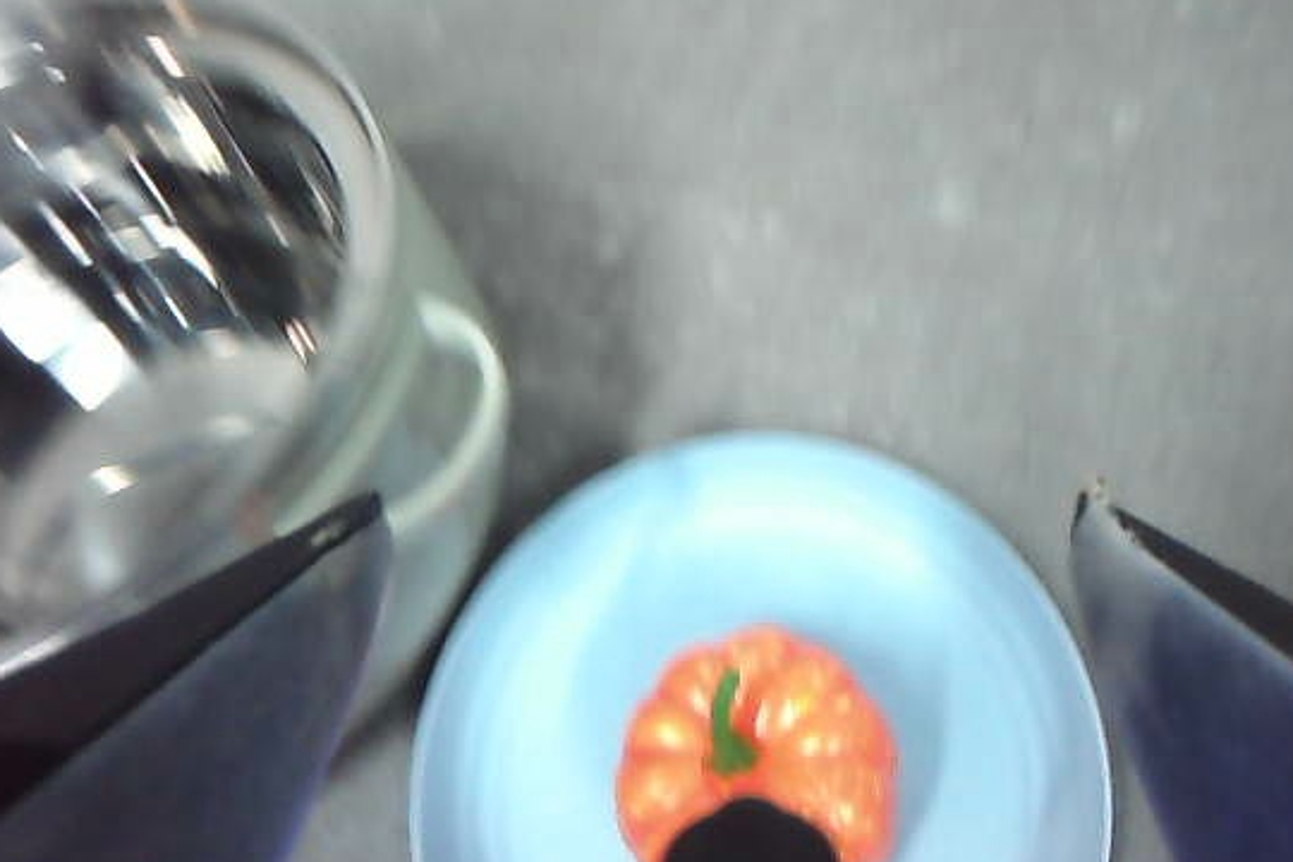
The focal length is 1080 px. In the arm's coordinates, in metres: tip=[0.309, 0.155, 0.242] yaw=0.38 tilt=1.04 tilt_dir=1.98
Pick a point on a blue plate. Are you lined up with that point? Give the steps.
Blue plate: pixel (705, 537)
Going straight down, the gripper lands at: (760, 838)
Error right in the image ≈ -0.019 m
Error up in the image ≈ 0.107 m
Image right, in the arm's axes = (cos(yaw), sin(yaw)) = (cos(0.38), sin(0.38)) = (0.929, 0.371)
Image up, in the arm's axes = (-sin(yaw), cos(yaw)) = (-0.371, 0.929)
Move = error right × image right + error up × image up = -0.019 × (0.929, 0.371) + 0.107 × (-0.371, 0.929) = (-0.057, 0.092) m
Goal = tip + move = (0.309, 0.155) + (-0.057, 0.092) = (0.252, 0.247) m
Length of the move = √((-0.057)² + 0.092²) = 0.108 m
Lined up (within 0.02 m)? 0.108 ≥ 0.02, so no
